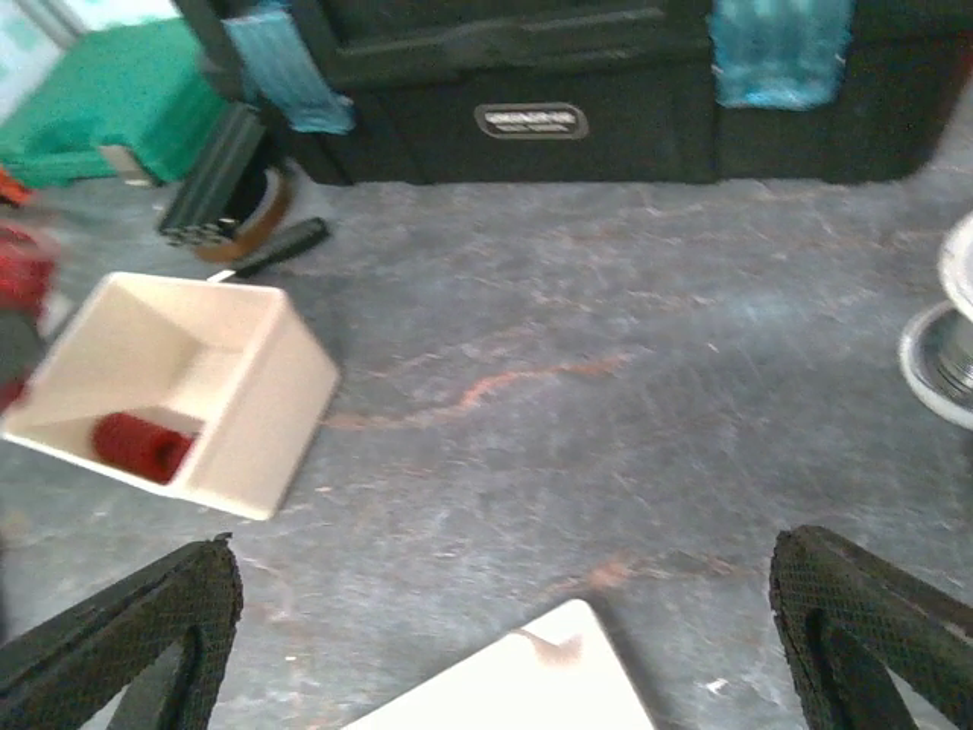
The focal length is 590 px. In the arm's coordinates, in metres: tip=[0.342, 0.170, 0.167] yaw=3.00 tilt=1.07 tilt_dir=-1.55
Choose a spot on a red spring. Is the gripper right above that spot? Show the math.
Red spring: pixel (133, 444)
Spot straight below the gripper: (608, 664)
Error right in the picture ≈ -0.246 m
Error up in the picture ≈ 0.112 m
Picture right, in the arm's axes = (cos(yaw), sin(yaw)) = (cos(3.00), sin(3.00)) = (-0.990, 0.141)
Picture up, in the arm's axes = (-sin(yaw), cos(yaw)) = (-0.141, -0.990)
Move = error right × picture right + error up × picture up = -0.246 × (-0.990, 0.141) + 0.112 × (-0.141, -0.990) = (0.228, -0.146) m
New position = tip + move = (0.342, 0.170) + (0.228, -0.146) = (0.570, 0.024) m
Distance to move = √(0.228² + (-0.146)²) = 0.271 m
Lined up (within 0.02 m)? 0.271 ≥ 0.02, so no
